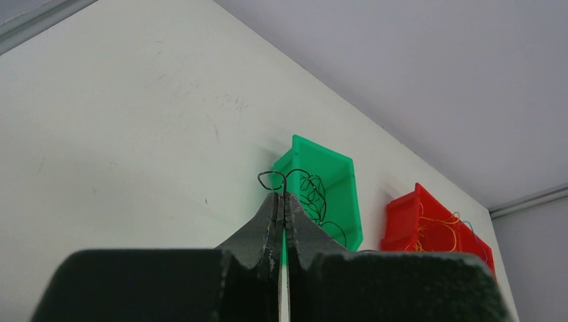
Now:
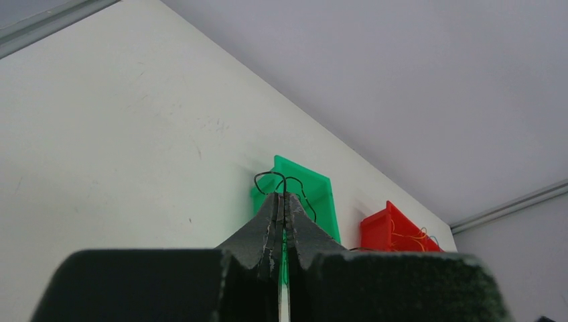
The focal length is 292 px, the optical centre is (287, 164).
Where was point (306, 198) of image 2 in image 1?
[327, 180]
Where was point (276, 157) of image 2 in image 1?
[294, 138]
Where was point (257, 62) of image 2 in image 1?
[279, 37]
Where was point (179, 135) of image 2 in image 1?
[197, 114]
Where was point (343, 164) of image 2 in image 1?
[370, 143]
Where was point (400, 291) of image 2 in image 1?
on the gripper
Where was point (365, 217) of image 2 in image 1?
[392, 199]
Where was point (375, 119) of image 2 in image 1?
[406, 94]
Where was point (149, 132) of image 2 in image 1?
[166, 112]
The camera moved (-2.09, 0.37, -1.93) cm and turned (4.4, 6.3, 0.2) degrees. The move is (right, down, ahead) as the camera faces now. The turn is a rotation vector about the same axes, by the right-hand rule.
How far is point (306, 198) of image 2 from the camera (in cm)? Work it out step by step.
In image 1: (327, 180)
Lens distortion: small
Without the rotation = (327, 180) rotated by (-4.4, -6.3, -0.2) degrees = (295, 202)
Disparity in x = 295 − 306 = -11 px
Pixels from centre = 295 − 287 = 8 px
Depth = (focal length × move right − pixels from centre × move ahead) / disparity = (292 × (-2.09) − 8 × (-1.93)) / (-11) = (-610.28 − (-15.44)) / (-11) = -594.84 / (-11) = 54.1 cm
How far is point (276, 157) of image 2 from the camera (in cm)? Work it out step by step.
In image 1: (294, 138)
Lens distortion: small
Without the rotation = (294, 138) rotated by (-4.4, -6.3, -0.2) degrees = (262, 160)
Disparity in x = 262 − 276 = -14 px
Pixels from centre = 262 − 287 = -25 px
Depth = (focal length × move right − pixels from centre × move ahead) / disparity = (292 × (-2.09) − (-25) × (-1.93)) / (-14) = (-610.28 − 48.25) / (-14) = -658.53 / (-14) = 47.0 cm
